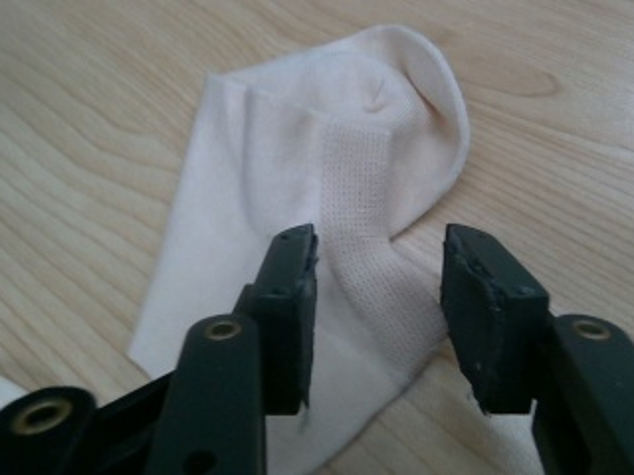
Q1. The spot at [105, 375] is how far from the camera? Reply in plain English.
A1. From where the picture was taken, the spot at [105, 375] is about 12.1 centimeters away.

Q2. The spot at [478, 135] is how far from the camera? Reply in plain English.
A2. From where the picture was taken, the spot at [478, 135] is about 13.3 centimeters away.

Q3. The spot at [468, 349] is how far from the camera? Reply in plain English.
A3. From where the picture was taken, the spot at [468, 349] is about 8.1 centimeters away.

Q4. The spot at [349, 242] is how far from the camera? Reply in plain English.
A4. From where the picture was taken, the spot at [349, 242] is about 10.1 centimeters away.

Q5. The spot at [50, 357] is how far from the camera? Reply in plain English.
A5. From where the picture was taken, the spot at [50, 357] is about 12.6 centimeters away.

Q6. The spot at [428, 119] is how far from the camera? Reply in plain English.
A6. From where the picture was taken, the spot at [428, 119] is about 13.3 centimeters away.

